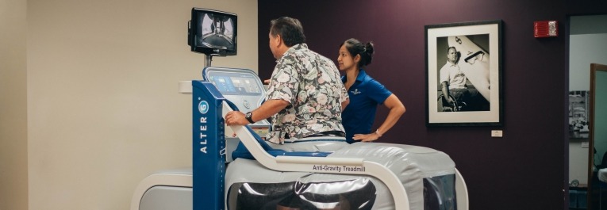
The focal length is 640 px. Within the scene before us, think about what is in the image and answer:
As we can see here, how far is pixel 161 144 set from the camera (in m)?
5.25

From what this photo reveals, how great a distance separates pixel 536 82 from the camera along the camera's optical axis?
17.4 ft

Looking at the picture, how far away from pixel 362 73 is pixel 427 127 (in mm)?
1830

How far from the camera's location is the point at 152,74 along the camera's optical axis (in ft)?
16.8

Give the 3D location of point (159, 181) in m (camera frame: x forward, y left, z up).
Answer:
(3.41, 0.77, -0.41)

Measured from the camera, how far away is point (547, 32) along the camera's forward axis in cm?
521

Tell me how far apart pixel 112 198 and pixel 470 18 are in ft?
10.9

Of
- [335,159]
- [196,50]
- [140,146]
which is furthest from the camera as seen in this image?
[140,146]

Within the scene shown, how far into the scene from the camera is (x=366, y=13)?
234 inches

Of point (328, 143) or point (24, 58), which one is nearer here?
point (328, 143)

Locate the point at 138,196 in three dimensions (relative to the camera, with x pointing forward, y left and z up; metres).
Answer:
(3.49, 0.90, -0.50)

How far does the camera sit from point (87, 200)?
15.2 ft

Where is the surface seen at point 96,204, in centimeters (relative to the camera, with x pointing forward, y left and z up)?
(470, 153, -74)

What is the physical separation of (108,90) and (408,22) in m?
2.68

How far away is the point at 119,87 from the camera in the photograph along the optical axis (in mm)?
4855

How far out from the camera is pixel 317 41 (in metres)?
6.14

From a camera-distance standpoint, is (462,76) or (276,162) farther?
(462,76)

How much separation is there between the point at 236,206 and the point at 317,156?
465mm

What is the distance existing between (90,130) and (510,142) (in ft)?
11.1

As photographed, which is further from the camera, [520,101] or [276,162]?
[520,101]

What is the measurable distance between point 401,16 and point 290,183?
327 cm

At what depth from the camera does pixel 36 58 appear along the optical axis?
4281mm

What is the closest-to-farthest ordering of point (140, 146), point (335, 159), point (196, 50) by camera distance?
1. point (335, 159)
2. point (196, 50)
3. point (140, 146)
